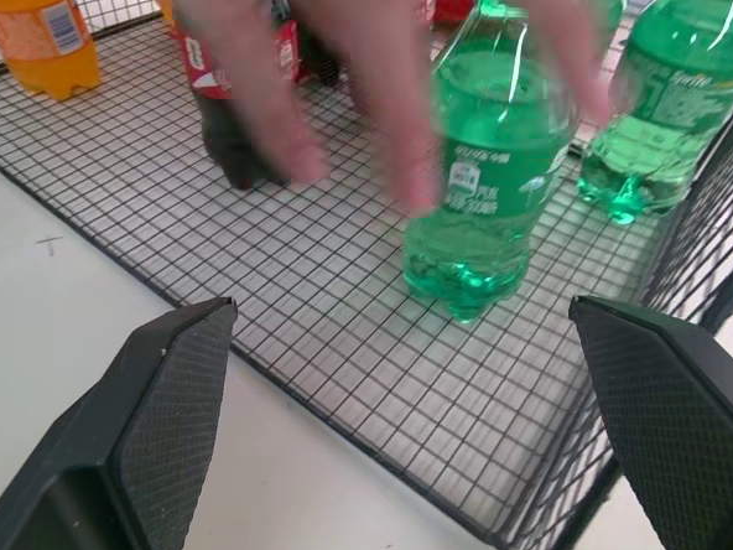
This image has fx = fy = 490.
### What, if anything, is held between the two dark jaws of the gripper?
Nothing

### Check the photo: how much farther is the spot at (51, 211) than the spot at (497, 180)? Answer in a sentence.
Along the optical axis, the spot at (51, 211) is offset behind the spot at (497, 180) by 11.5 cm.

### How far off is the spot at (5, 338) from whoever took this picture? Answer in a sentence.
In this image, the depth of the spot at (5, 338) is roughly 24.0 cm.

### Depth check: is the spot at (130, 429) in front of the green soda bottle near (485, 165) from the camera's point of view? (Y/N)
Y.

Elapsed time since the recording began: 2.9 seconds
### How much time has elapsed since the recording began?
The elapsed time since the recording began is 2.9 seconds.

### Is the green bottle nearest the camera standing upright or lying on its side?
The green bottle nearest the camera is standing upright.

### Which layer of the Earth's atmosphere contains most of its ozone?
The stratosphere

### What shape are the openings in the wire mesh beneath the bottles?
The openings in the wire mesh are roughly square.

